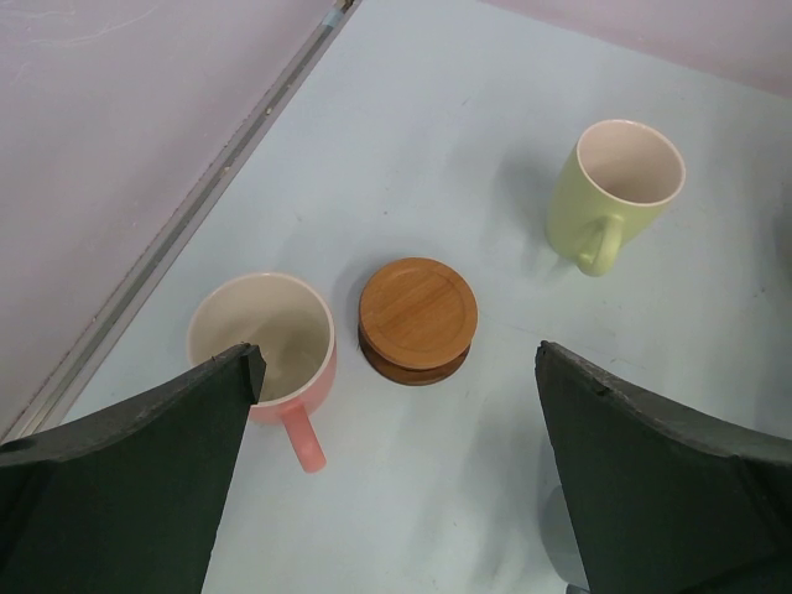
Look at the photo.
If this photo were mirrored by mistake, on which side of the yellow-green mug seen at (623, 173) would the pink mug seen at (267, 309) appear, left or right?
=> Right.
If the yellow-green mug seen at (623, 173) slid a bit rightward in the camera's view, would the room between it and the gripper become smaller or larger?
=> Larger.
